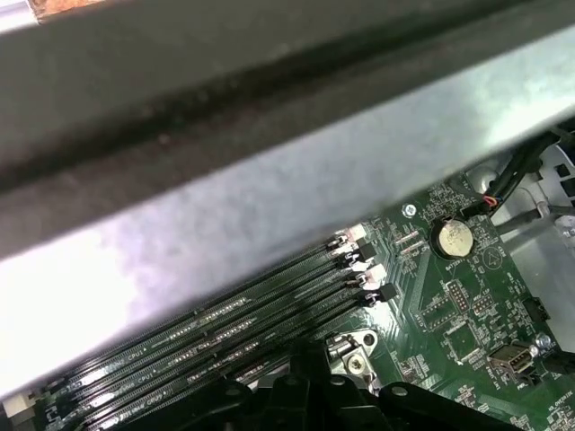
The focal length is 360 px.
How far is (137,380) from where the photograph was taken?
152 mm

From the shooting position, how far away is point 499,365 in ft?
0.597

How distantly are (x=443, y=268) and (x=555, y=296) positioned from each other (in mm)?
87

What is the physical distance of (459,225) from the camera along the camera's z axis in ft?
0.619

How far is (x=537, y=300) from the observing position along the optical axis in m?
0.191

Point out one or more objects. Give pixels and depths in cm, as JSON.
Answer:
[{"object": "round coin battery", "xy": [454, 237], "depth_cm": 18.7}]

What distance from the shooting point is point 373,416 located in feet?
0.251

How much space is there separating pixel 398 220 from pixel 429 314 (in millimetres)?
51

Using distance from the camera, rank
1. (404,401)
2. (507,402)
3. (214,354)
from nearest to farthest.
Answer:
(404,401) → (214,354) → (507,402)

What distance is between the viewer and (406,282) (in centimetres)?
18.4

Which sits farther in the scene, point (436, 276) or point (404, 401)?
point (436, 276)

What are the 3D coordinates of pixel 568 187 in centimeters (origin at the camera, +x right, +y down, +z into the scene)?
(17.4, -2.1, 21.7)

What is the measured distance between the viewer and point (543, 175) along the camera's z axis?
228mm

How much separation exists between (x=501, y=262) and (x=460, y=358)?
0.059 m

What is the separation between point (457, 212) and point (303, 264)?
0.093 meters

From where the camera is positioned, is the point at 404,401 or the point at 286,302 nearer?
the point at 404,401

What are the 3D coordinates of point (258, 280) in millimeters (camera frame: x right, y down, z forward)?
(-13, 28, 168)

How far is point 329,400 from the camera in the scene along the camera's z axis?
89mm
